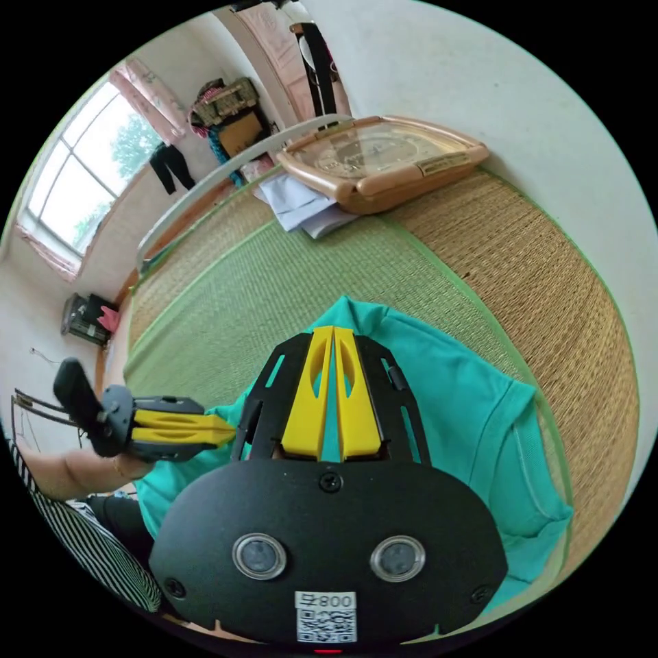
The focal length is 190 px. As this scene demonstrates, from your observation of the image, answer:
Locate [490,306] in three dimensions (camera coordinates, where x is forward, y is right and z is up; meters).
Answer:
(0.188, 0.199, 0.036)

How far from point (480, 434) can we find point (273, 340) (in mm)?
274

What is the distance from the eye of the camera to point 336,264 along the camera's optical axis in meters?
0.271

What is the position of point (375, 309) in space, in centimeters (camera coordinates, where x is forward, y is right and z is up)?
(21.4, 5.2, 3.0)

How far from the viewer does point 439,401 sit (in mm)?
173

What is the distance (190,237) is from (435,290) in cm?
68.8

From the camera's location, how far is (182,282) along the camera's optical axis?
0.393m

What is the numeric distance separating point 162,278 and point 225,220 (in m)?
0.270

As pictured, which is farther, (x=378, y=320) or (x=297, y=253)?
(x=297, y=253)

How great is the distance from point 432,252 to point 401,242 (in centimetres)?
4.7

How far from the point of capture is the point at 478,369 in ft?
0.549

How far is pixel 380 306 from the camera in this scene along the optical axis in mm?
216

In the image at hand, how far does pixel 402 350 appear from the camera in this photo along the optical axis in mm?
198

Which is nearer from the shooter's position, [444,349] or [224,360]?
[444,349]

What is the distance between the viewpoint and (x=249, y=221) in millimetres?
392

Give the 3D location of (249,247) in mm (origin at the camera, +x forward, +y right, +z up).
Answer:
(350, -164, 179)

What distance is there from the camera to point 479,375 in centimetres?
16.5

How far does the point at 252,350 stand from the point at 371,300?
17.8 cm

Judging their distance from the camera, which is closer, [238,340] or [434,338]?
[434,338]

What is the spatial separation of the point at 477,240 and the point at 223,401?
0.449 meters

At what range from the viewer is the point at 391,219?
272 mm
